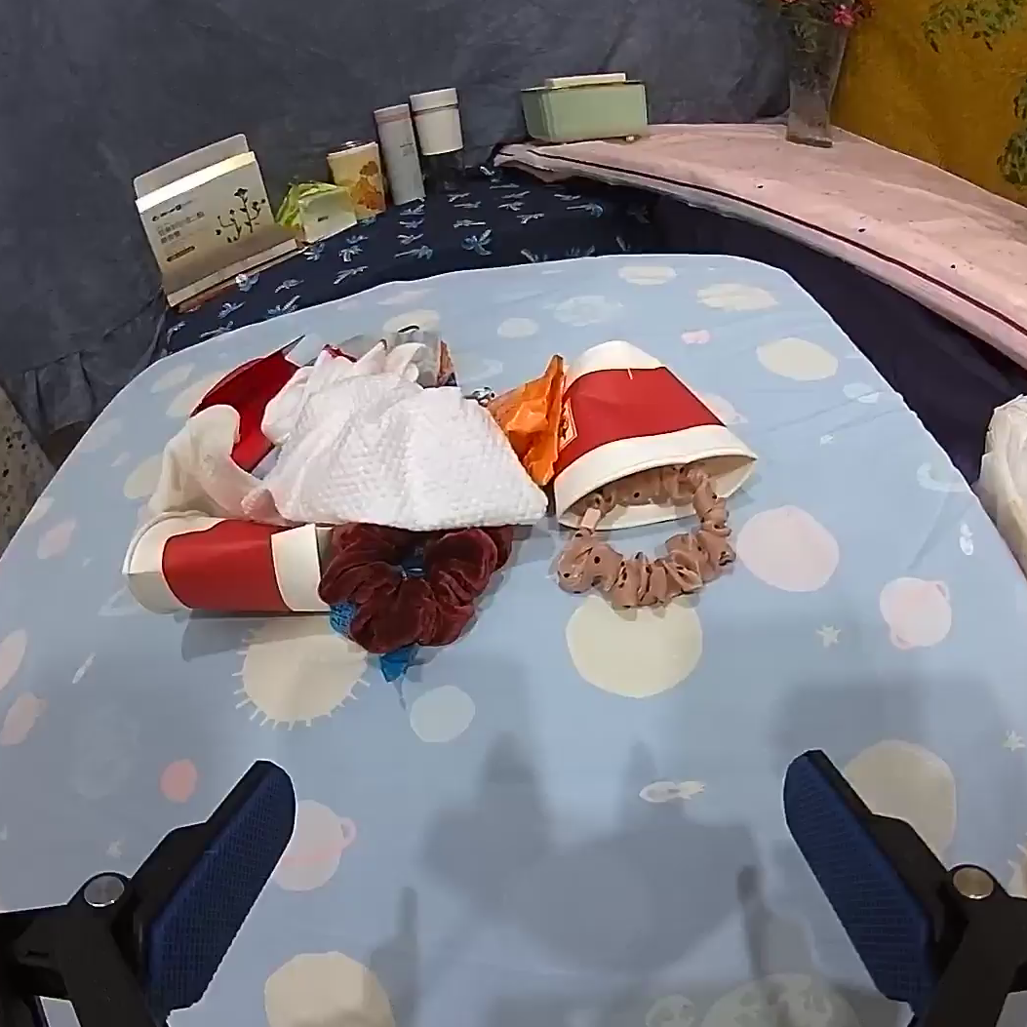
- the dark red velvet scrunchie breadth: 6.6 centimeters
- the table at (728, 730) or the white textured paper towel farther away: The white textured paper towel
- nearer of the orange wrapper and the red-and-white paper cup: The red-and-white paper cup
